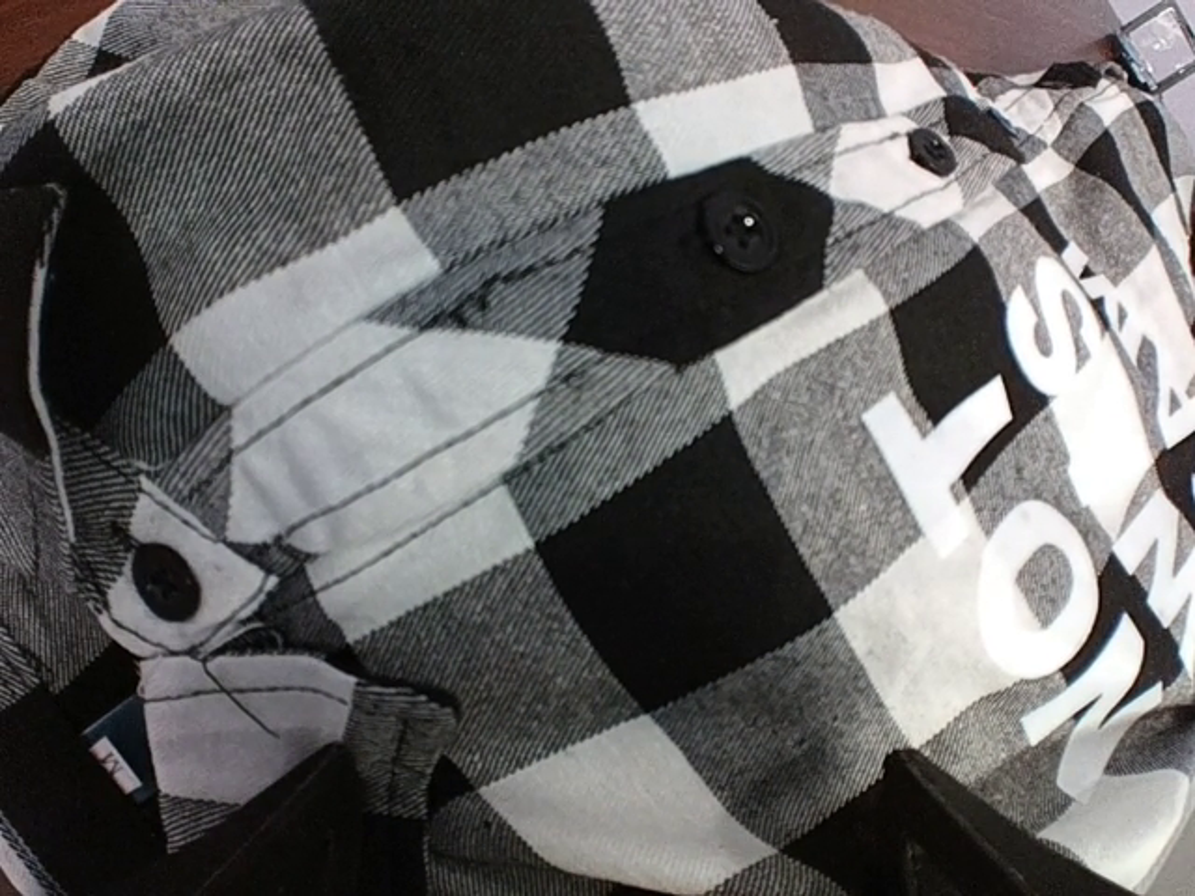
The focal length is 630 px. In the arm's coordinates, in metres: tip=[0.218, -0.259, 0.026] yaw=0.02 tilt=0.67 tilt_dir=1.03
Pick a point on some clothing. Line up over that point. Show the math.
Clothing: pixel (632, 419)
Where the gripper would land: (620, 793)
Error right in the image ~ -0.006 m
Error up in the image ~ 0.057 m
Image right, in the arm's axes = (cos(yaw), sin(yaw)) = (cos(0.02), sin(0.02)) = (1.000, 0.020)
Image up, in the arm's axes = (-sin(yaw), cos(yaw)) = (-0.020, 1.000)
Move = error right * image right + error up * image up = -0.006 * (1.000, 0.020) + 0.057 * (-0.020, 1.000) = (-0.007, 0.057) m
Goal = tip + move = (0.218, -0.259) + (-0.007, 0.057) = (0.211, -0.202) m
Length of the move = sqrt((-0.007)**2 + 0.057**2) = 0.057 m
Already lined up (within 0.02 m)? 0.057 >= 0.02, so no
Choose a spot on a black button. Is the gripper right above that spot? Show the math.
Black button: pixel (163, 579)
Where the gripper would land: (620, 793)
Error right in the image ~ -0.068 m
Error up in the image ~ 0.034 m
Image right, in the arm's axes = (cos(yaw), sin(yaw)) = (cos(0.02), sin(0.02)) = (1.000, 0.020)
Image up, in the arm's axes = (-sin(yaw), cos(yaw)) = (-0.020, 1.000)
Move = error right * image right + error up * image up = -0.068 * (1.000, 0.020) + 0.034 * (-0.020, 1.000) = (-0.069, 0.033) m
Goal = tip + move = (0.218, -0.259) + (-0.069, 0.033) = (0.149, -0.226) m
Length of the move = sqrt((-0.069)**2 + 0.033**2) = 0.076 m
Lined up (within 0.02 m)? 0.076 >= 0.02, so no
